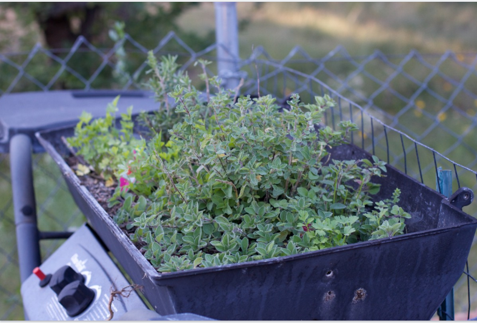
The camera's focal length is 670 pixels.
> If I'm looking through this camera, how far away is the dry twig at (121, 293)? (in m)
0.926 metres
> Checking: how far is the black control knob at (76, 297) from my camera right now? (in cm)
96.9 centimetres
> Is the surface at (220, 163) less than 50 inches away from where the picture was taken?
Yes
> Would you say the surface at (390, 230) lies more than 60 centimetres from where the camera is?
Yes
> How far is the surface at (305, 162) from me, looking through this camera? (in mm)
922 millimetres
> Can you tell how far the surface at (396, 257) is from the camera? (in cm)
82.5 centimetres
